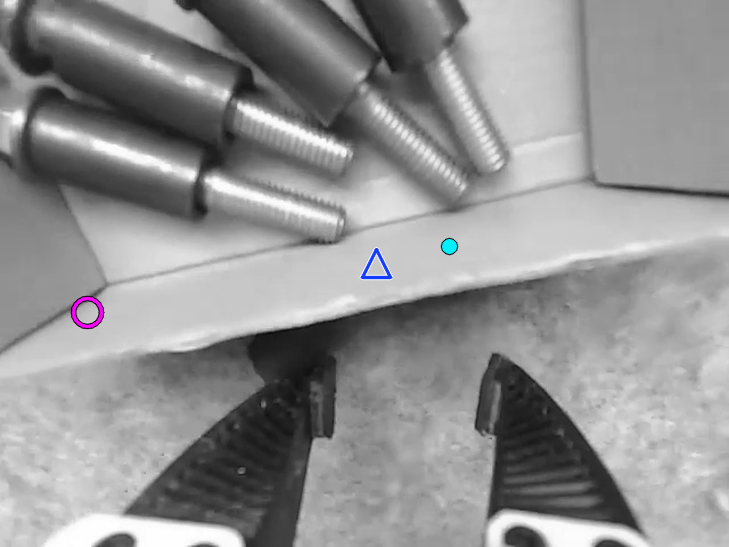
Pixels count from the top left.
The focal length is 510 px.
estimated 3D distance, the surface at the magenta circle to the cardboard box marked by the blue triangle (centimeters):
6.8
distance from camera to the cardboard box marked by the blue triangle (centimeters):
9.6
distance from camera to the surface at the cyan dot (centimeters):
9.6
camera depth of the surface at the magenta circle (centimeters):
11.5
